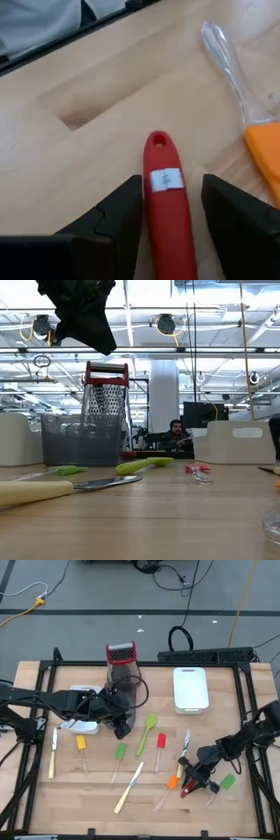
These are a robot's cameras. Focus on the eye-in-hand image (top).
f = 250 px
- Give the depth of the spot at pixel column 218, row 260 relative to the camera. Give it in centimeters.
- 9.3 centimeters
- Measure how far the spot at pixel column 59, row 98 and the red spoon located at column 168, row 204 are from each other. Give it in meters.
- 0.108 meters
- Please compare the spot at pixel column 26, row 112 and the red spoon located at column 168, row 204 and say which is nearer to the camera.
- the red spoon located at column 168, row 204
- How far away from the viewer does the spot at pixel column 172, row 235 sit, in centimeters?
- 8.9 centimeters
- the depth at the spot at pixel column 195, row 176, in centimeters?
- 11.7 centimeters
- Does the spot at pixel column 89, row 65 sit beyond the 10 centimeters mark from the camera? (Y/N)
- Y
